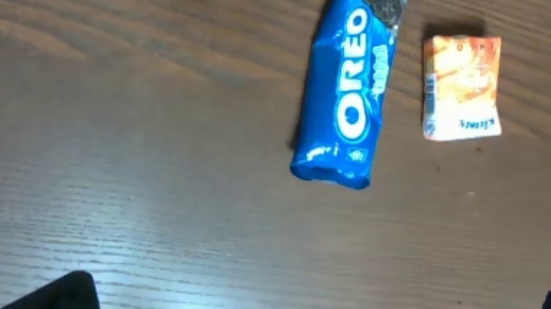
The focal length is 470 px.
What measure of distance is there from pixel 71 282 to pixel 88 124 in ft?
0.764

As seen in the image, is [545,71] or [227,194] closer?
[227,194]

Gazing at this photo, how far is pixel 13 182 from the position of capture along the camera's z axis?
0.994ft

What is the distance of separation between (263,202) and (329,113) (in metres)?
0.079

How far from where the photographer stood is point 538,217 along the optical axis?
38.2 cm

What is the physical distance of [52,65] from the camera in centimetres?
29.8

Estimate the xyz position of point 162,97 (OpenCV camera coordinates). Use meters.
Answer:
(-0.073, -0.038, 0.313)

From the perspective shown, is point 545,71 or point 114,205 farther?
point 545,71

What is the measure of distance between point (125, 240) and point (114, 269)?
0.79 inches

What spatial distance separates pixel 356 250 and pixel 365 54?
0.482ft

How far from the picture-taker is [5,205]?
304 millimetres

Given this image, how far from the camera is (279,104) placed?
32.8 cm

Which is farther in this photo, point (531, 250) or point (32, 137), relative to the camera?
point (531, 250)

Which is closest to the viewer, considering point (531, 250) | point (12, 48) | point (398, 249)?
point (12, 48)

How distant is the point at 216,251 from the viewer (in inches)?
13.10

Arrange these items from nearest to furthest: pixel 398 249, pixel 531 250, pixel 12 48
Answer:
pixel 12 48
pixel 398 249
pixel 531 250

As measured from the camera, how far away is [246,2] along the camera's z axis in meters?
0.314

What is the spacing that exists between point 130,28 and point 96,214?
0.121m

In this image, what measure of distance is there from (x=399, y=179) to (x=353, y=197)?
3.9 centimetres

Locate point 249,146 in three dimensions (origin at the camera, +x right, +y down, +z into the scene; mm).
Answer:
(-17, -6, 328)

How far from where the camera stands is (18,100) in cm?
29.7

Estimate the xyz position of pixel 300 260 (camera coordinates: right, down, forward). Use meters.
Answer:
(0.019, 0.077, 0.345)

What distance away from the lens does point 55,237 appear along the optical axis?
31.2 cm
